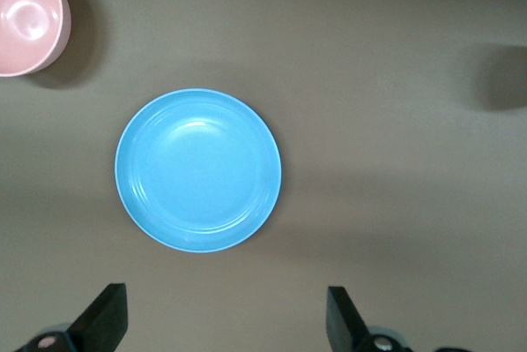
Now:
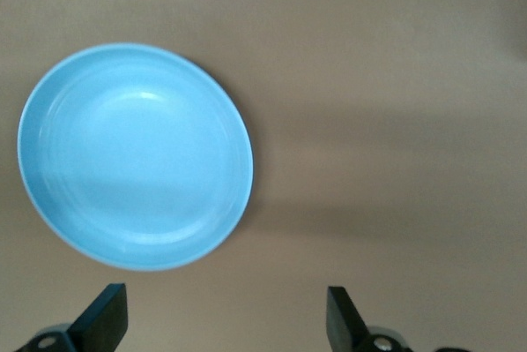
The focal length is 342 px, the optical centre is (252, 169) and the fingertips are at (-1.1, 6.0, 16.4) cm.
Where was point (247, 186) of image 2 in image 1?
[276, 193]
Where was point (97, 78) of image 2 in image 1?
[175, 110]
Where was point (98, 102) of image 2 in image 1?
[173, 127]
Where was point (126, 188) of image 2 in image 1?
[186, 190]
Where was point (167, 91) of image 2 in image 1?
[222, 121]
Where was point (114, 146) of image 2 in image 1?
[180, 159]
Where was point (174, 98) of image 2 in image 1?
[227, 126]
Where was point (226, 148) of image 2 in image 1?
[262, 164]
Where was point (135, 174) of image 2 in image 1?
[193, 180]
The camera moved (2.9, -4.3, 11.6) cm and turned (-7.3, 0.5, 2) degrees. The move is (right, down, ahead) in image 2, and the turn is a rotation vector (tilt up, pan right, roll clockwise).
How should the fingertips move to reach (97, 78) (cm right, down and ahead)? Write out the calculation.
Same point in image 1: (175, 110)
Lens distortion: small
Corrected for the turn = (175, 110) rotated by (7.3, -0.5, -2) degrees = (167, 67)
Parallax in x = 167 − 97 = 70 px
Pixels from centre = 167 − 252 = -85 px
Depth = (focal length × move right − pixels from centre × move ahead) / parallax = (342 × 2.9 − (-85) × 11.6) / 70 = (991.8 − (-986)) / 70 = 1977.8 / 70 = 28.3 cm
Right of the camera ≈ -12.9 cm
Down from the camera ≈ -7.7 cm
Offset = (right, down, depth) − fingertips = (-12.9, -7.7, 28.3) − (-1.1, 6.0, 16.4) = (-11.8, -13.7, 11.9) cm
Between the fingers? no
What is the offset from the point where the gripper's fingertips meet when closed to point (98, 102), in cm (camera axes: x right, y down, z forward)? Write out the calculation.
Same point in image 1: (173, 127)
Lens distortion: small
Corrected for the turn = (173, 127) rotated by (7.3, -0.5, -2) degrees = (166, 85)
Parallax in x = 166 − 98 = 68 px
Pixels from centre = 166 − 252 = -86 px
Depth = (focal length × move right − pixels from centre × move ahead) / parallax = (342 × 2.9 − (-86) × 11.6) / 68 = (991.8 − (-997.6)) / 68 = 1989.4 / 68 = 29.3 cm
Right of the camera = (x − centre x) × depth / focal length = (98 − 252) × 29.3 / 342 = -13.2 cm
Down from the camera = (y − centre y) × depth / focal length = (102 − 169) × 29.3 / 342 = -5.7 cm
Offset = (right, down, depth) − fingertips = (-13.2, -5.7, 29.3) − (-1.1, 6.0, 16.4) = (-12.1, -11.7, 12.9) cm
Between the fingers? no
